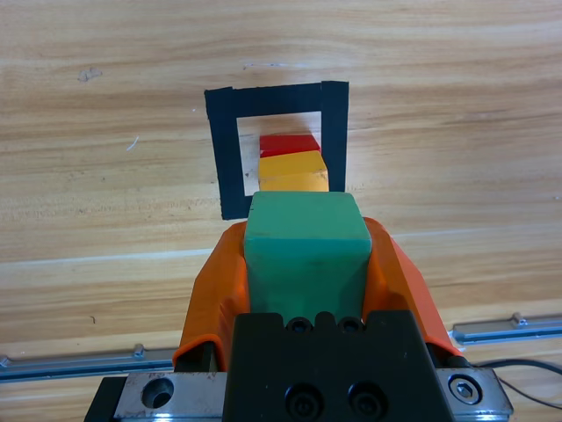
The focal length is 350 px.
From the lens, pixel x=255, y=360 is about 70 millimetres away.
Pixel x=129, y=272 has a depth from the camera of 308 millimetres.
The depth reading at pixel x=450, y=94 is 253 millimetres.
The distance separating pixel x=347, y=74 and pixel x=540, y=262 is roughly 263 millimetres.
